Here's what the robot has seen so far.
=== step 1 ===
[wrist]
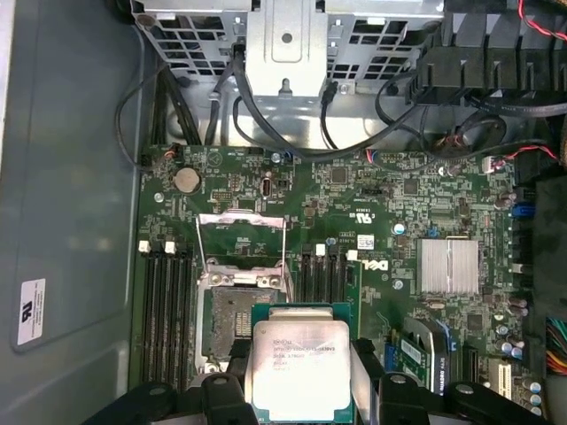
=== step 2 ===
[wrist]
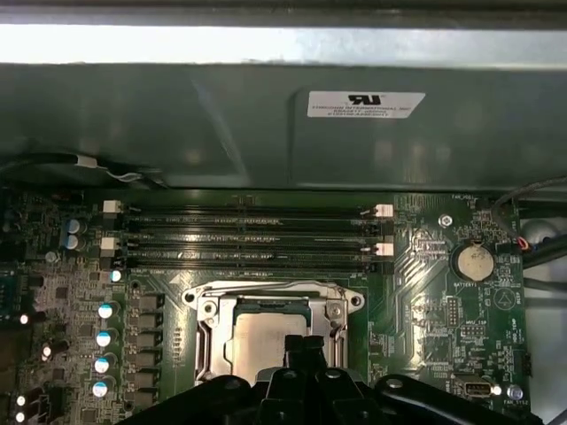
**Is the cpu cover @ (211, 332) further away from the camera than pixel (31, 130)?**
Yep

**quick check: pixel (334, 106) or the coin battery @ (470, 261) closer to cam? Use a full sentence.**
For pixel (334, 106) versus the coin battery @ (470, 261), closer to the camera is pixel (334, 106).

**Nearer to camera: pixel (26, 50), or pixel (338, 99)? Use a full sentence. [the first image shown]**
Of pixel (26, 50) and pixel (338, 99), the one in front from the camera's view is pixel (26, 50).

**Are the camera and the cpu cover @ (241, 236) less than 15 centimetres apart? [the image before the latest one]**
Nope

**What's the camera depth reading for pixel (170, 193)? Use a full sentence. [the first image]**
The picture puts pixel (170, 193) at a depth of 28.7 centimetres.

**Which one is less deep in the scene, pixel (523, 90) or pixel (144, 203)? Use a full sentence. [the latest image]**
Of pixel (523, 90) and pixel (144, 203), the camera is closer to pixel (523, 90).

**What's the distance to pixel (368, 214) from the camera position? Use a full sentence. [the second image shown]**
As far as I can tell, pixel (368, 214) is 19.6 centimetres from the camera.

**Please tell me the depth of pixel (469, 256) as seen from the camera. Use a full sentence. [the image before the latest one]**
Along the camera's viewing axis, pixel (469, 256) is 27.1 centimetres out.

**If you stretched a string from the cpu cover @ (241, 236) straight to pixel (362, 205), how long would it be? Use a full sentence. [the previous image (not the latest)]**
The estimated distance from pixel (362, 205) to the cpu cover @ (241, 236) is 10.1 centimetres.

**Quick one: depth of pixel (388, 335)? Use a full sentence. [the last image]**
The distance from the camera to pixel (388, 335) comes out to 19.6 centimetres.

